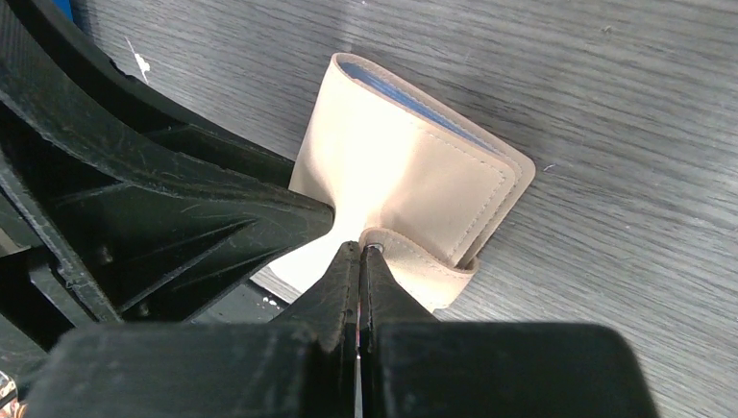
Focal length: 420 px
**Depth difference? the spot at pixel (577,229) vs. the spot at pixel (525,399).**
10.4 centimeters

**In this image, which is closer: the spot at pixel (503,388) or the spot at pixel (679,73)?**
the spot at pixel (503,388)

**Compute the depth of the spot at pixel (671,187) in camera coordinates.**
11.7 centimeters

**i need the depth for the spot at pixel (583,296)**
14.3 centimeters

**How far is the spot at pixel (83,82) from me, looking through this camera?**
10.8 centimeters

